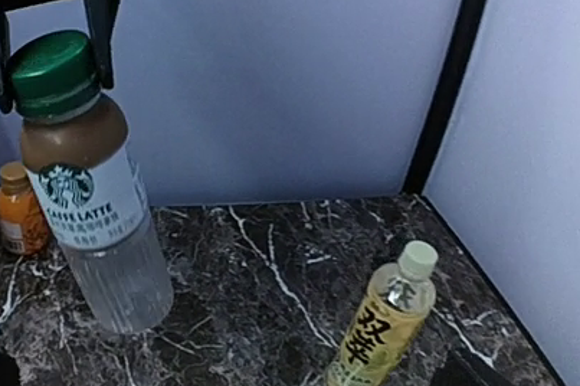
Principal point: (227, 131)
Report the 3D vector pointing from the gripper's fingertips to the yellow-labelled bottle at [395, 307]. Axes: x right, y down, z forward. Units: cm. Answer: (14.1, 9.5, 28.7)
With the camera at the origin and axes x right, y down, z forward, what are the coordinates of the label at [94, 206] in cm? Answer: (-5.8, 3.3, 21.0)
